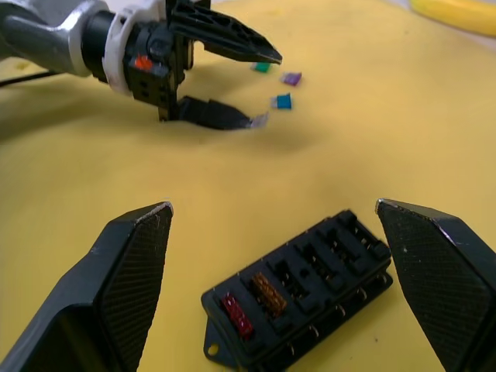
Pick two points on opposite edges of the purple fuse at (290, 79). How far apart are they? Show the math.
True size: about 2.0 cm
Edge pixels: (280, 79), (300, 79)
Size in the image = 300 - 280 = 20 px
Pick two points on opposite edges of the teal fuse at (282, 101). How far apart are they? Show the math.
True size: about 1.9 cm
Edge pixels: (271, 101), (291, 101)
Size in the image = 291 - 271 = 20 px
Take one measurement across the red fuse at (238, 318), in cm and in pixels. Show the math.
True size: about 2.0 cm
Edge pixels: (224, 296), (250, 336)
Size in the image = sqrt((250 - 224)^2 + (336 - 296)^2) = 48 px
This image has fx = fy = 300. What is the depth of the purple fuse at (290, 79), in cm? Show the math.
Depth = focal length * true size / size in the image = 300 * 2.0 / 20 = 30.0 cm
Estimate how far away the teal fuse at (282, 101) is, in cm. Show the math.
Depth = focal length * true size / size in the image = 300 * 1.9 / 20 = 28.5 cm
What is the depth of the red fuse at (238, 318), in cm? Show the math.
Depth = focal length * true size / size in the image = 300 * 2.0 / 48 = 12.5 cm
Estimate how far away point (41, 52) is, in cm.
23.0
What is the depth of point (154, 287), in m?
0.086
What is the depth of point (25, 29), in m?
0.223
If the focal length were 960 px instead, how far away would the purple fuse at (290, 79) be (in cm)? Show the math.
Depth = focal length * true size / size in the image = 960 * 2.0 / 20 = 96.0 cm
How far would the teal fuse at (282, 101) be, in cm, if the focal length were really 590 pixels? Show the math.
Depth = focal length * true size / size in the image = 590 * 1.9 / 20 = 56.0 cm
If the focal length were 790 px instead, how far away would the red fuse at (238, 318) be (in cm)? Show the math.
Depth = focal length * true size / size in the image = 790 * 2.0 / 48 = 32.9 cm
